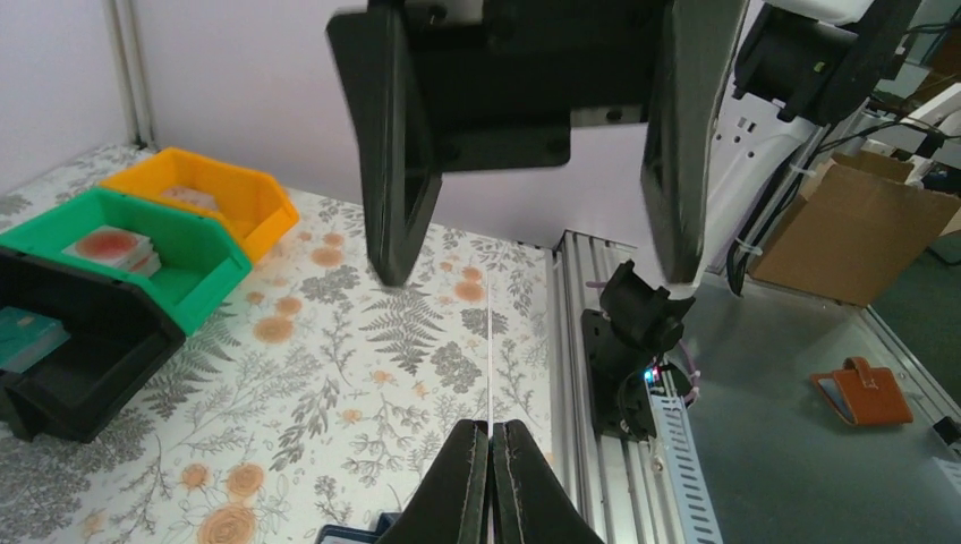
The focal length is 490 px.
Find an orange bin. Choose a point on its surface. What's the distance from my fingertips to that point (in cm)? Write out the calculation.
Where the fingertips would meet: pixel (491, 448), depth ≈ 9.5 cm
Orange bin: pixel (258, 215), depth ≈ 66.1 cm
Ahead = object depth − fingertip depth = 66.1 − 9.5 = 56.6 cm
Right of the fingertips ≈ -30.4 cm
Down from the fingertips ≈ -10.9 cm
Total distance = √(ahead² + right² + down²) = √(56.6² + (-30.4)² + (-10.9)²) = 65.2 cm
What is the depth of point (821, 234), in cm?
80.0
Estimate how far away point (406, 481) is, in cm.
43.7
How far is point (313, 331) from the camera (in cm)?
54.7
